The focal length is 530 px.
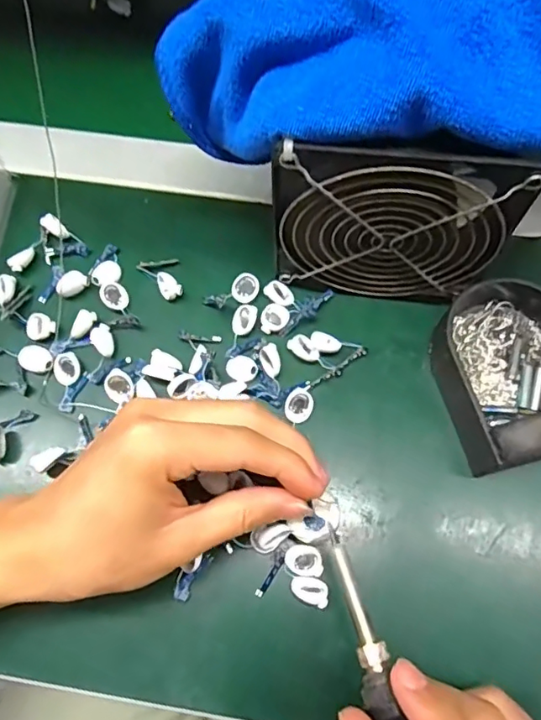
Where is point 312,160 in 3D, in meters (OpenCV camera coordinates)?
(0.019, -0.087, 0.234)

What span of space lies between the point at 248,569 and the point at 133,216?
23.6 cm

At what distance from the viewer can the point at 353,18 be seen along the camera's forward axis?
0.204 metres

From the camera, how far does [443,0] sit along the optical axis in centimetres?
19.1

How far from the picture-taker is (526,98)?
0.677 ft

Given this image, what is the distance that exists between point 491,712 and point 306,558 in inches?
3.98

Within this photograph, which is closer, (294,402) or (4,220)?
(294,402)

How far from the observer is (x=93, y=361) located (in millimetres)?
316

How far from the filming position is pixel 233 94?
251 mm

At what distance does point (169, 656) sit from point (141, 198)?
27.8cm

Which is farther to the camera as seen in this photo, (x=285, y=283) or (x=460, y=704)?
(x=285, y=283)

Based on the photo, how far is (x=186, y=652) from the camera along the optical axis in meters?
0.269

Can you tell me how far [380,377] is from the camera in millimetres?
316

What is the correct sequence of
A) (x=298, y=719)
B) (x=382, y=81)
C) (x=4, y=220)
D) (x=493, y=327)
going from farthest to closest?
(x=4, y=220) > (x=493, y=327) > (x=298, y=719) > (x=382, y=81)

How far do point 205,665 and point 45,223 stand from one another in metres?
0.279

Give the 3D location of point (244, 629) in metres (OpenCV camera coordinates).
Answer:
(-0.013, 0.137, 0.271)

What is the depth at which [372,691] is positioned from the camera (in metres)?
0.219

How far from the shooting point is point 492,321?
0.315 meters

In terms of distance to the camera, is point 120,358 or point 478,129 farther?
point 120,358

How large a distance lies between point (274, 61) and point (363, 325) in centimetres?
15.7

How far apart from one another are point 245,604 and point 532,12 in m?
0.284

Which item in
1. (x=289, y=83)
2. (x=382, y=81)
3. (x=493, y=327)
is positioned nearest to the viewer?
(x=382, y=81)

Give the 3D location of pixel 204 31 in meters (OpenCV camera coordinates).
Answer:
(-0.029, -0.144, 0.234)
